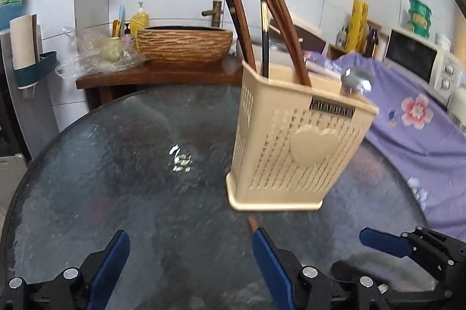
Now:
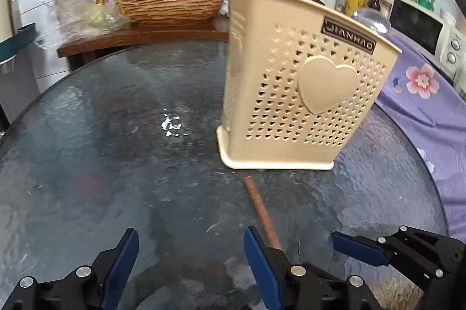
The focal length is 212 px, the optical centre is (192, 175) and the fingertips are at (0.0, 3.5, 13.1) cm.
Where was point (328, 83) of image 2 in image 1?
[314, 145]
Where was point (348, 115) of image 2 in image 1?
[331, 167]
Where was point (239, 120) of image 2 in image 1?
[244, 174]
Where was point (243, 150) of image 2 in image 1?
[247, 196]
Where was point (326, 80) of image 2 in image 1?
[312, 143]
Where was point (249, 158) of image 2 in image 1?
[251, 202]
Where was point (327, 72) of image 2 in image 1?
[313, 138]
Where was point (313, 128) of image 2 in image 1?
[302, 178]
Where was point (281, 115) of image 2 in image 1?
[277, 170]
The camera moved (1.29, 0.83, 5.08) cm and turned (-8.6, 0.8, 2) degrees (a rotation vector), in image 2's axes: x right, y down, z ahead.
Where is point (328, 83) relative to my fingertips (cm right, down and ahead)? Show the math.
Same point in image 1: (314, 145)
Lens distortion: too large to triangulate
Depth ≈ 11.9 cm
Right of the camera ≈ 9.9 cm
Down from the camera ≈ -6.7 cm
From the fingertips = (right, down, depth) - fingertips = (9.9, -6.7, 11.9) - (0.0, 3.5, 13.1) = (9.9, -10.2, -1.2) cm
Between the fingers? no
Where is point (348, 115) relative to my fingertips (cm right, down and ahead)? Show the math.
Same point in image 1: (331, 167)
Lens distortion: too large to triangulate
Depth ≈ 14.4 cm
Right of the camera ≈ 13.8 cm
Down from the camera ≈ -5.3 cm
From the fingertips = (right, down, depth) - fingertips = (13.8, -5.3, 14.4) - (0.0, 3.5, 13.1) = (13.8, -8.8, 1.3) cm
Between the fingers? no
